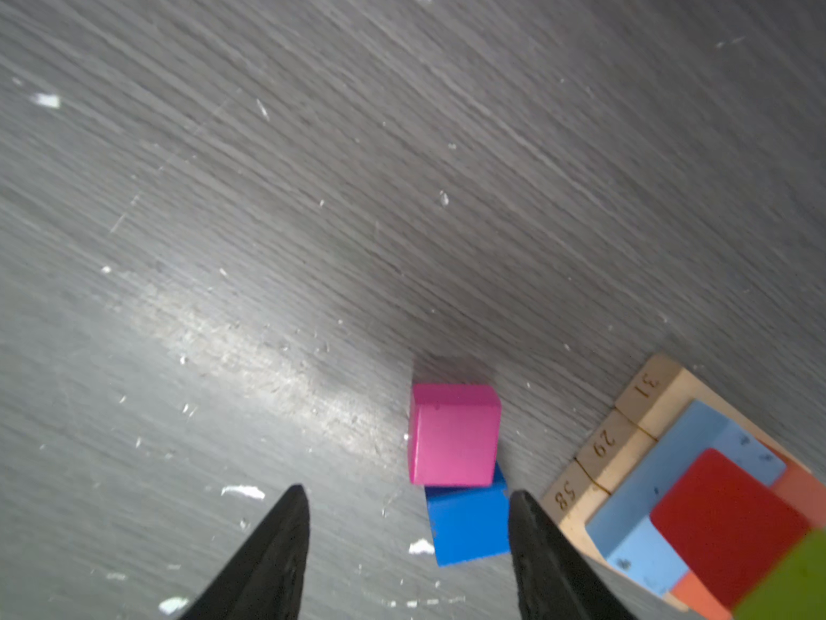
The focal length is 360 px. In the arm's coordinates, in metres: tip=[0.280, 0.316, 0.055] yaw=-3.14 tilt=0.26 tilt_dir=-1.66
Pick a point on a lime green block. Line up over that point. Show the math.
Lime green block: at (824, 583)
Going straight down, the gripper lands at: (408, 446)
Error right in the picture ~ 0.090 m
Error up in the picture ~ -0.003 m
Picture right, in the arm's axes = (cos(yaw), sin(yaw)) = (cos(-3.14), sin(-3.14)) = (-1.000, -0.002)
Picture up, in the arm's axes = (-sin(yaw), cos(yaw)) = (0.002, -1.000)
Move = error right * picture right + error up * picture up = 0.090 * (-1.000, -0.002) + (-0.003) * (0.002, -1.000) = (-0.090, 0.003) m
Target = tip + move = (0.280, 0.316) + (-0.090, 0.003) = (0.190, 0.319) m
Distance to move = sqrt((-0.090)**2 + 0.003**2) = 0.090 m
Lined up before the move (within 0.02 m)? 0.090 >= 0.02, so no
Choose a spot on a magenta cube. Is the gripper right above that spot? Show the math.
Magenta cube: at (454, 411)
Going straight down, the gripper lands at: (408, 446)
Error right in the picture ~ 0.015 m
Error up in the picture ~ 0.012 m
Picture right, in the arm's axes = (cos(yaw), sin(yaw)) = (cos(-3.14), sin(-3.14)) = (-1.000, -0.002)
Picture up, in the arm's axes = (-sin(yaw), cos(yaw)) = (0.002, -1.000)
Move = error right * picture right + error up * picture up = 0.015 * (-1.000, -0.002) + 0.012 * (0.002, -1.000) = (-0.015, -0.012) m
Target = tip + move = (0.280, 0.316) + (-0.015, -0.012) = (0.265, 0.304) m
Distance to move = sqrt((-0.015)**2 + (-0.012)**2) = 0.019 m
Lined up (within 0.02 m)? 0.019 < 0.02, so yes
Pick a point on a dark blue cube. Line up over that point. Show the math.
Dark blue cube: at (469, 514)
Going straight down, the gripper lands at: (408, 446)
Error right in the picture ~ 0.022 m
Error up in the picture ~ -0.027 m
Picture right, in the arm's axes = (cos(yaw), sin(yaw)) = (cos(-3.14), sin(-3.14)) = (-1.000, -0.002)
Picture up, in the arm's axes = (-sin(yaw), cos(yaw)) = (0.002, -1.000)
Move = error right * picture right + error up * picture up = 0.022 * (-1.000, -0.002) + (-0.027) * (0.002, -1.000) = (-0.022, 0.027) m
Target = tip + move = (0.280, 0.316) + (-0.022, 0.027) = (0.258, 0.343) m
Distance to move = sqrt((-0.022)**2 + 0.027**2) = 0.035 m
Lined up before the move (within 0.02 m)? 0.035 >= 0.02, so no
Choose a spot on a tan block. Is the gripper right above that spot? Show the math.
Tan block: at (618, 445)
Going straight down, the gripper lands at: (408, 446)
Error right in the picture ~ 0.076 m
Error up in the picture ~ -0.005 m
Picture right, in the arm's axes = (cos(yaw), sin(yaw)) = (cos(-3.14), sin(-3.14)) = (-1.000, -0.002)
Picture up, in the arm's axes = (-sin(yaw), cos(yaw)) = (0.002, -1.000)
Move = error right * picture right + error up * picture up = 0.076 * (-1.000, -0.002) + (-0.005) * (0.002, -1.000) = (-0.076, 0.005) m
Target = tip + move = (0.280, 0.316) + (-0.076, 0.005) = (0.204, 0.321) m
Distance to move = sqrt((-0.076)**2 + 0.005**2) = 0.076 m
Lined up (within 0.02 m)? 0.076 >= 0.02, so no
